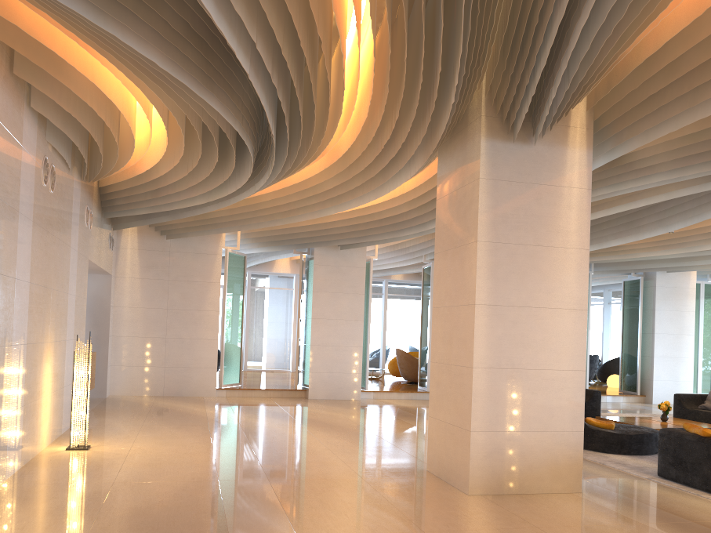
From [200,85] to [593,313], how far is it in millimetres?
22489

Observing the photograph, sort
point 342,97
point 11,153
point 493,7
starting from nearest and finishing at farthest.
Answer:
1. point 493,7
2. point 11,153
3. point 342,97

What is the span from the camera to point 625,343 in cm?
1909

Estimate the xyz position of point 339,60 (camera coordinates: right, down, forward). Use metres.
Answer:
(-0.18, -2.37, 8.25)

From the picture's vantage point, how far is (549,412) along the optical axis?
690cm

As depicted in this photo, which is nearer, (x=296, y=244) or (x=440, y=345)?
(x=440, y=345)

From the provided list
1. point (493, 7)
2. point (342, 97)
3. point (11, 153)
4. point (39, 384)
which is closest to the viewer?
point (493, 7)

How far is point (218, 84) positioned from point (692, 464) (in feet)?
20.2

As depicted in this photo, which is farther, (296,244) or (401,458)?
(296,244)

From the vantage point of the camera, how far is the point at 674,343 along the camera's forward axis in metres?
18.3

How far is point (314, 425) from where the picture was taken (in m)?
11.4

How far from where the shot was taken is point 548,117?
6.72m

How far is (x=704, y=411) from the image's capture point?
13.0 meters

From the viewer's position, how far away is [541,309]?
6969 millimetres

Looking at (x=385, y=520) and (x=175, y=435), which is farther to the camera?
(x=175, y=435)

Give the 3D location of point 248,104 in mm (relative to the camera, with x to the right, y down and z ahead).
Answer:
(-1070, -1608, 7118)

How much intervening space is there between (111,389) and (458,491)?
34.8 ft

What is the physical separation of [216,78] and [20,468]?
14.8ft

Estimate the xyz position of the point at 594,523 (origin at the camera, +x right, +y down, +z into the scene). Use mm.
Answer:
(2039, 2185, 5733)

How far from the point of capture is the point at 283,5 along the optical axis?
545 cm

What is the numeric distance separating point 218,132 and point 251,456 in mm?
3905

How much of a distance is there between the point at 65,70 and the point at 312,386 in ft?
33.8

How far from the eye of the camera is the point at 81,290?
10.9 m
